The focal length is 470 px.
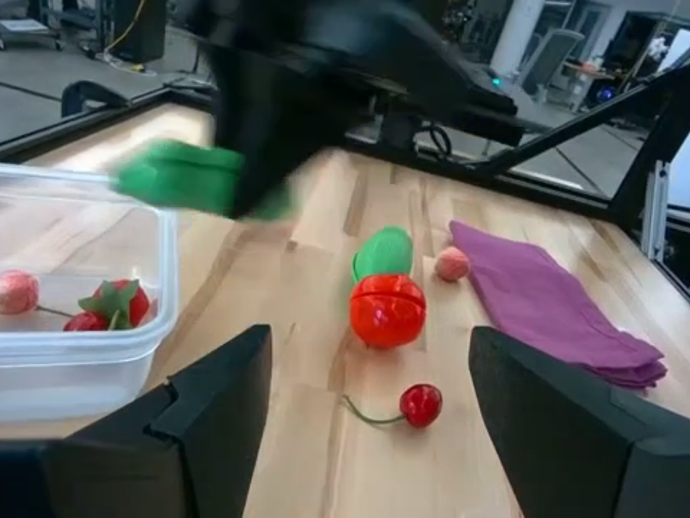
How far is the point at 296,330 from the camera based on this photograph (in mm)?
304

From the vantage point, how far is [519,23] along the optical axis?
10.992 feet

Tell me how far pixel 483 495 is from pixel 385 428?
5.9 cm

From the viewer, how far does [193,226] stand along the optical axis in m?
0.377

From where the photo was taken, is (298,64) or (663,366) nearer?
(298,64)

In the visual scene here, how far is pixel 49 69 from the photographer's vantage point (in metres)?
1.978

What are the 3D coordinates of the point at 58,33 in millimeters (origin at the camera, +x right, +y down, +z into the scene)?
(-1358, -1065, 2148)

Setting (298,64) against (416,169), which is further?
(416,169)

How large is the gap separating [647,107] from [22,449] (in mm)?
682

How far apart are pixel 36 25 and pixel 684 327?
2708 mm

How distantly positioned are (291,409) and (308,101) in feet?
0.519

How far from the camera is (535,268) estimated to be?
1.419ft

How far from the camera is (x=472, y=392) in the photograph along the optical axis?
0.297 metres

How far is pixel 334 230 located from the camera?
0.429 m

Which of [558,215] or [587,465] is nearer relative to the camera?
[587,465]

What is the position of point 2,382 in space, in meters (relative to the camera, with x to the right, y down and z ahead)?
(-0.155, 0.055, 0.202)

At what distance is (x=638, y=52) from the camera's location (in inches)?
136.13

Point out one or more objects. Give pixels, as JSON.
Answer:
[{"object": "clear tupperware", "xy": [81, 338]}]
